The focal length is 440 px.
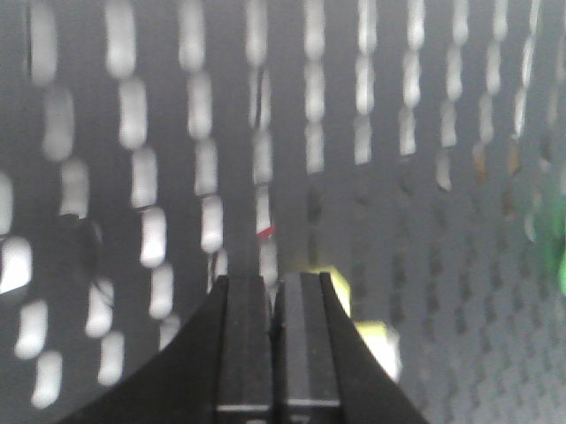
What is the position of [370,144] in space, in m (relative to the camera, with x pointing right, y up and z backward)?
(0.030, 0.015, -0.134)

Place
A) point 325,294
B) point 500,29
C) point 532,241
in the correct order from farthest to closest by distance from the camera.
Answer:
1. point 532,241
2. point 500,29
3. point 325,294

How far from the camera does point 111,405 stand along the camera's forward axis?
2.49 inches

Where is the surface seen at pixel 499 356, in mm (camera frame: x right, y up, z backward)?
(100, -72, -193)

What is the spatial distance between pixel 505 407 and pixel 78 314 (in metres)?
0.201

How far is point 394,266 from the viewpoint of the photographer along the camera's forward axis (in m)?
0.152

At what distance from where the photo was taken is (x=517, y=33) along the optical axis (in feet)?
0.509

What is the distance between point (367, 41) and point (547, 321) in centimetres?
15.9

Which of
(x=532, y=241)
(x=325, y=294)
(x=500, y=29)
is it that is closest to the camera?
(x=325, y=294)

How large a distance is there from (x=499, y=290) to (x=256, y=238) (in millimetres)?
110

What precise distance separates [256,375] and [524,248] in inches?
5.62

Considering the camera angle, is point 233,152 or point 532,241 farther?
point 532,241

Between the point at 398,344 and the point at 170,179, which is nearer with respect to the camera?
the point at 170,179

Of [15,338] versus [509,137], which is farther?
[509,137]

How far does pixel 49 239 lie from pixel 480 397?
0.192 m

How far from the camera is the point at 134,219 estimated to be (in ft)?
0.384

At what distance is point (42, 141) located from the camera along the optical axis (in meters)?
0.104

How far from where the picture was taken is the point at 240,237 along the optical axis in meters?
0.130

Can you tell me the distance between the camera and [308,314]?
95mm

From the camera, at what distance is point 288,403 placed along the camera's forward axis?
7.2cm

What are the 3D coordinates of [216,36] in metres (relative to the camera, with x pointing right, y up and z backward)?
(-0.015, 0.040, -0.112)

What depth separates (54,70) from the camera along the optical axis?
0.101m

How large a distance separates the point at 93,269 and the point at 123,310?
0.015m
